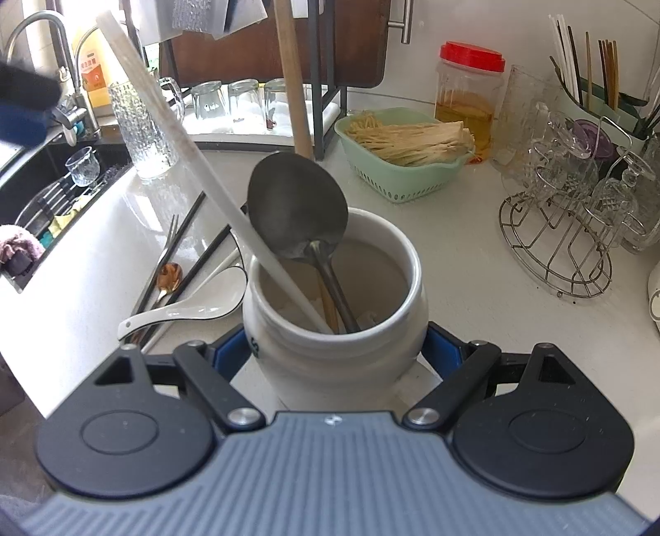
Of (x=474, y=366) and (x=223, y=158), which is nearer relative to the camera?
(x=474, y=366)

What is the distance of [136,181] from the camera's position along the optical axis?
1.293 feet

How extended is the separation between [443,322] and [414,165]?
16.2 cm

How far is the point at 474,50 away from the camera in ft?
0.964

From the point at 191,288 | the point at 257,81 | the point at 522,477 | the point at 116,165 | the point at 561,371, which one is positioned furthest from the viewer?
the point at 116,165

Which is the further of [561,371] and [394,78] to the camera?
[394,78]

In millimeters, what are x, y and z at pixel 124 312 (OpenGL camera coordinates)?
(-204, -55, -243)

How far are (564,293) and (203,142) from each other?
525 millimetres

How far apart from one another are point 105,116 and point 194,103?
1.598 feet

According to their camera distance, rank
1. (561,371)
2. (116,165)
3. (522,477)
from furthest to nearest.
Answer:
(116,165)
(561,371)
(522,477)

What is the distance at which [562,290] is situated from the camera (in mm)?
251

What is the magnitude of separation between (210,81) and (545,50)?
0.547 m

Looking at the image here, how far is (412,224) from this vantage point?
317 millimetres

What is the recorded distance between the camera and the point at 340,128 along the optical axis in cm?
34.2

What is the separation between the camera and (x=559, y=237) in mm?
301

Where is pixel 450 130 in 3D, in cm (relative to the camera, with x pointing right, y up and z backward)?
(11.9, 12.9, -28.1)

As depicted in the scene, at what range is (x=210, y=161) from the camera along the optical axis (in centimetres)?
41.0

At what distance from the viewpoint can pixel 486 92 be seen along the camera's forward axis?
0.328 m

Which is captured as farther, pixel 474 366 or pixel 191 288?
pixel 191 288

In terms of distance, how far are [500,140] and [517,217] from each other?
0.139m

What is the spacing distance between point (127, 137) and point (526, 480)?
19.92 inches

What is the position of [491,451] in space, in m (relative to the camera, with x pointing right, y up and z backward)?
(0.029, -0.036, -0.043)

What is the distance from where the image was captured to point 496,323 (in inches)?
9.27
